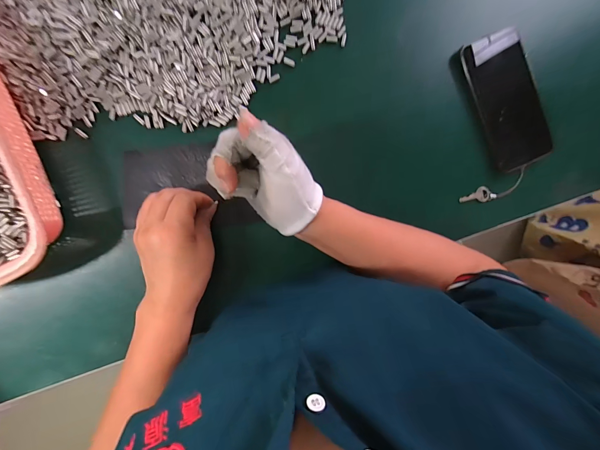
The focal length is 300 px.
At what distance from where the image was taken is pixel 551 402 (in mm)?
160

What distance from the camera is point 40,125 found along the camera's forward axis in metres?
0.331

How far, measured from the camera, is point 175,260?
0.289 metres

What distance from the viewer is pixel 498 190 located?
0.372 meters

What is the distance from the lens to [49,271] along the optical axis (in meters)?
0.350

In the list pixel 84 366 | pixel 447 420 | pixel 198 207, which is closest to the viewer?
pixel 447 420

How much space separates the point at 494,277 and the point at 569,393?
13.9 centimetres

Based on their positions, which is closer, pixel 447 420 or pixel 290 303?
pixel 447 420

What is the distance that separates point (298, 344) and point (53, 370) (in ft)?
1.078

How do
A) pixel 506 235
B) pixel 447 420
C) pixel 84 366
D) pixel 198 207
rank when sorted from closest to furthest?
pixel 447 420 < pixel 198 207 < pixel 84 366 < pixel 506 235

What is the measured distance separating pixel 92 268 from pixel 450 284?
39.4 centimetres

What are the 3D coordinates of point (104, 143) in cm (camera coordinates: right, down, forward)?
(-22.4, -9.4, 34.6)

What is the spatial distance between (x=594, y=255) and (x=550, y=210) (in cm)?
21.5

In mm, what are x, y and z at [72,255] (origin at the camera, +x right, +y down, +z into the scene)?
(-273, 37, 362)

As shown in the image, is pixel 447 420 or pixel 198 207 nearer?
pixel 447 420

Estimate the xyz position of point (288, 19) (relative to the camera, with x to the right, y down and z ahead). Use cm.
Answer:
(-1.4, -23.4, 34.3)

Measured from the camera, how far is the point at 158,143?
0.347 m

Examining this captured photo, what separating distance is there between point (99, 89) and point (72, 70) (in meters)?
0.029

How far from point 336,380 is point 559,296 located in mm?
942

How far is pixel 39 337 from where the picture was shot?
0.350 m

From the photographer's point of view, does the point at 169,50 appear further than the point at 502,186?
No

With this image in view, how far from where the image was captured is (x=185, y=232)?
29.2 centimetres

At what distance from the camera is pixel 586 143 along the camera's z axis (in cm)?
41.7
